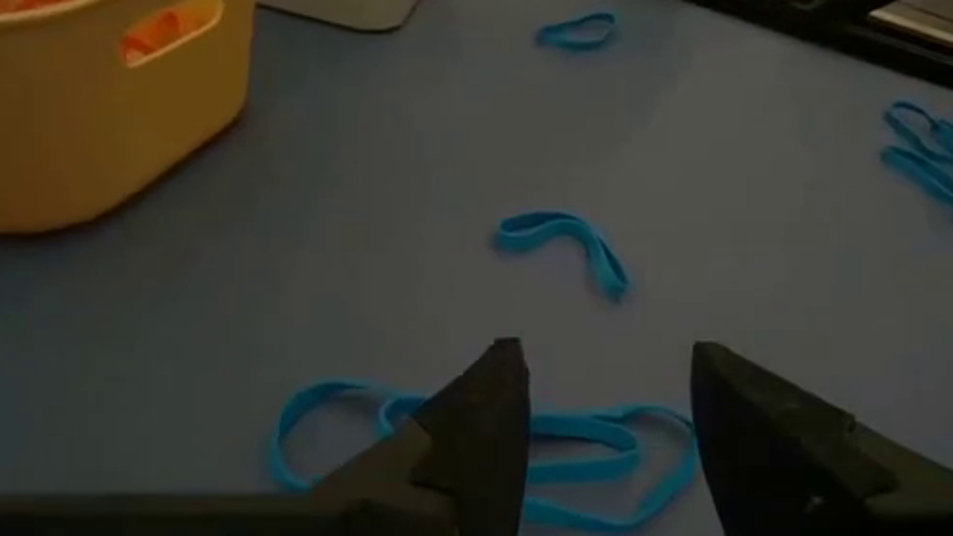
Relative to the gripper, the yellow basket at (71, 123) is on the left.
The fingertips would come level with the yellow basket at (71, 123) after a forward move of 81 millimeters.
